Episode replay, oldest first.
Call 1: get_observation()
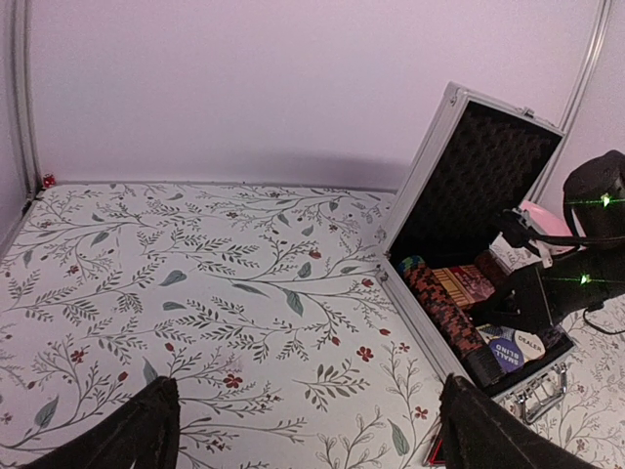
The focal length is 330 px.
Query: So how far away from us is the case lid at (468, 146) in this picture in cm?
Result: about 30.6 centimeters
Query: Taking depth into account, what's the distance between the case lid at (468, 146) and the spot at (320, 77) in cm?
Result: about 28.1 centimeters
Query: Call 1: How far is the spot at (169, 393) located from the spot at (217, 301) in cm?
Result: about 23.8 centimeters
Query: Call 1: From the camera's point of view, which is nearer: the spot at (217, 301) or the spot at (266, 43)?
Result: the spot at (217, 301)
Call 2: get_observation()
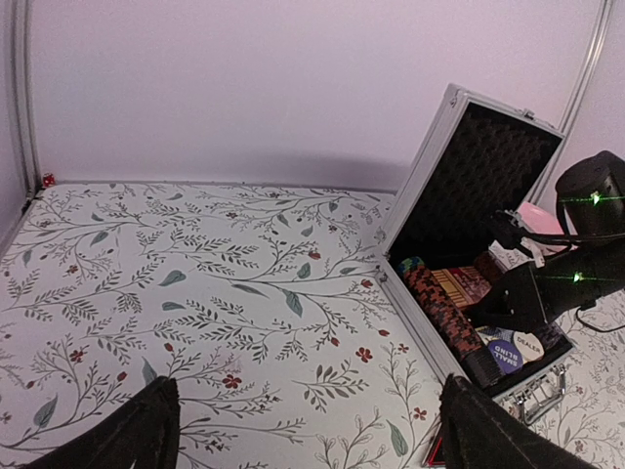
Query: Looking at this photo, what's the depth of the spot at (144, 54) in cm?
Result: about 38.9 centimeters
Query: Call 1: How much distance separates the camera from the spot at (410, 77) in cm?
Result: about 53.1 centimeters
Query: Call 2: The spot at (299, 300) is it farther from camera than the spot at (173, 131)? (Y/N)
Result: N
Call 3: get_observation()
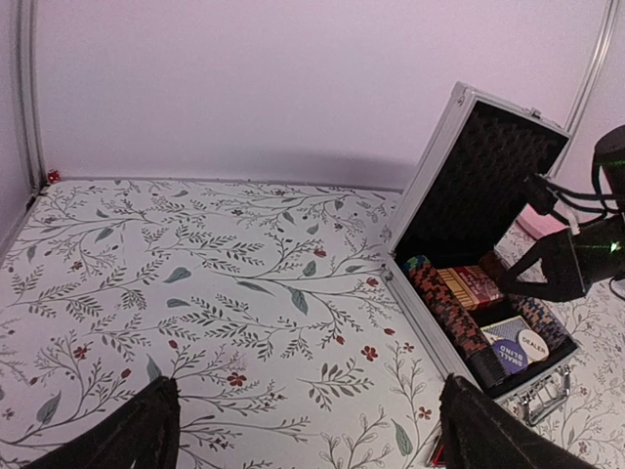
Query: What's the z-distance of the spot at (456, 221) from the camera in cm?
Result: about 39.9 centimeters
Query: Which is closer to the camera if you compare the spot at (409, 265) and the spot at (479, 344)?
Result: the spot at (479, 344)
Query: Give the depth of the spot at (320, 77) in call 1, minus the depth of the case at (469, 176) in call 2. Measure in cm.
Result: 14.6 centimeters
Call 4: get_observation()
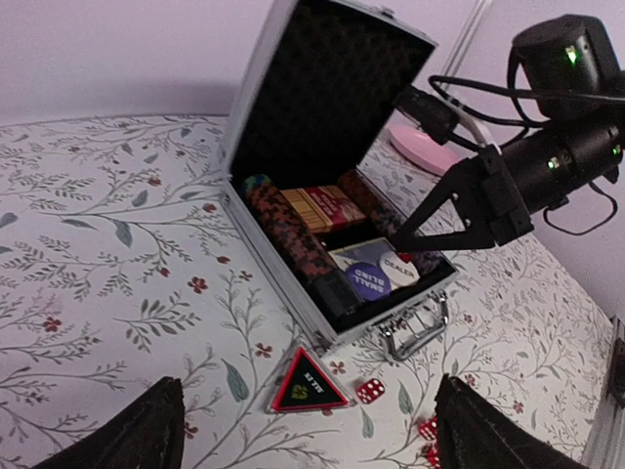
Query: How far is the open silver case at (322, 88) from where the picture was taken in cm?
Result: about 32.7 centimeters
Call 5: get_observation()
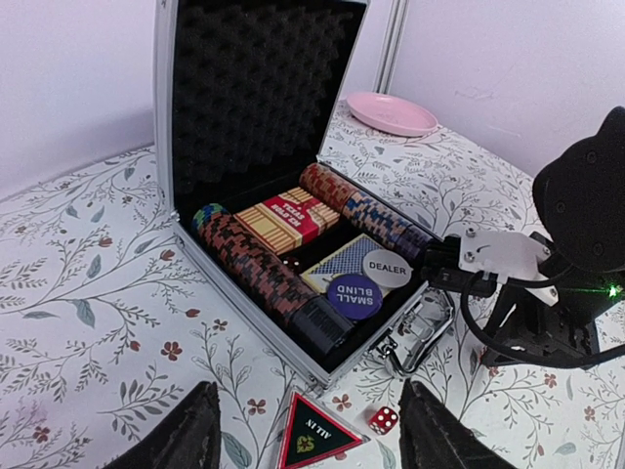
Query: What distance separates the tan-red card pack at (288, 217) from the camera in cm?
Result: about 33.3 centimeters
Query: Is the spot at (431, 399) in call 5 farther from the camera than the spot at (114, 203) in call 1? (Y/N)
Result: N
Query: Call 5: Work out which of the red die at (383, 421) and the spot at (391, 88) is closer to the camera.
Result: the red die at (383, 421)
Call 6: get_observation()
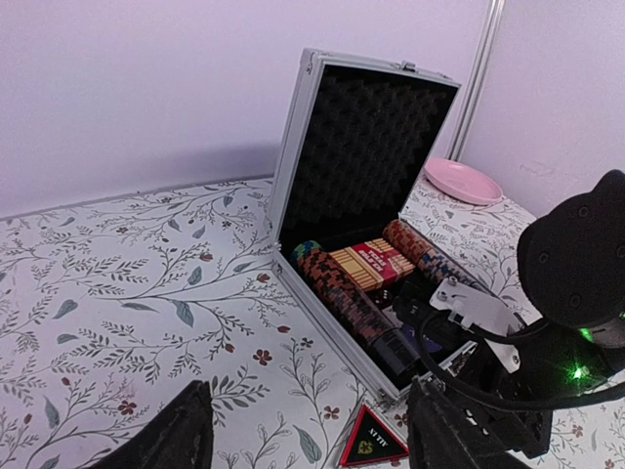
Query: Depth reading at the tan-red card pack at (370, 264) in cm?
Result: about 37.8 centimeters
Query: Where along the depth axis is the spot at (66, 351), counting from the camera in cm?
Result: about 23.5 centimeters
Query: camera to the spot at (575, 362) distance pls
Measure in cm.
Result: about 13.7 centimeters
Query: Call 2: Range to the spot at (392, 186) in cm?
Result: about 66.7 centimeters
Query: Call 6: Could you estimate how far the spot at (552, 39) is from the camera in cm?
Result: about 56.5 centimeters
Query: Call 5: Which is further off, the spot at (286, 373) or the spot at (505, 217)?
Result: the spot at (505, 217)
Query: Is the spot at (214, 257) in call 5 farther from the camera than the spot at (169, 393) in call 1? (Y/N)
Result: Y
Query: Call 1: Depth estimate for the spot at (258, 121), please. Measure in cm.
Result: about 50.7 centimeters
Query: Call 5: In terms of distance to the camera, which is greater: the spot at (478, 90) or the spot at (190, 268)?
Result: the spot at (478, 90)
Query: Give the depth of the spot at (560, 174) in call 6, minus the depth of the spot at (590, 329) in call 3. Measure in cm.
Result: 25.4 centimeters
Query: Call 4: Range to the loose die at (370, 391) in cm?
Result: about 23.4 centimeters
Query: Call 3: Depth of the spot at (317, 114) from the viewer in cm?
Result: about 52.6 centimeters
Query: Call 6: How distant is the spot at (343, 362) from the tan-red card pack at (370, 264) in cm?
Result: about 12.7 centimeters
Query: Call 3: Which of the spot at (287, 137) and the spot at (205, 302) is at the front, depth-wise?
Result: the spot at (205, 302)
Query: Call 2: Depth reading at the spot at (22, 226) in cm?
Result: about 32.3 centimeters
